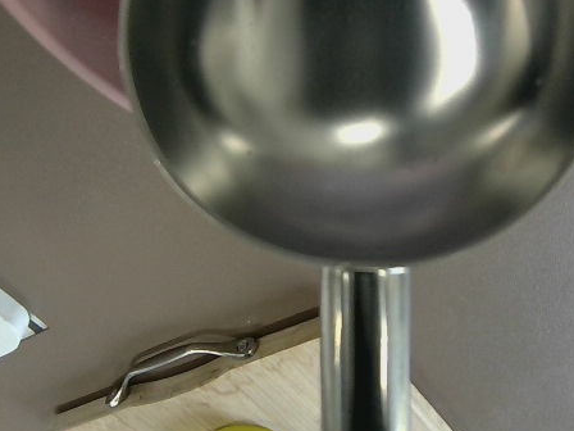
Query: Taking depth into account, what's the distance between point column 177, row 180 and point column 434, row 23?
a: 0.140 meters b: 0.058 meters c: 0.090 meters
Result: b
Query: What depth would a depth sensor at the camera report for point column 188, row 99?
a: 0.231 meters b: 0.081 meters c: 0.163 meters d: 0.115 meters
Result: d
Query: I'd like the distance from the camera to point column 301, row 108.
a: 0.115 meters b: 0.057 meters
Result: a
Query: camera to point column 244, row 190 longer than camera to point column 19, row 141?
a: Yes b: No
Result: b
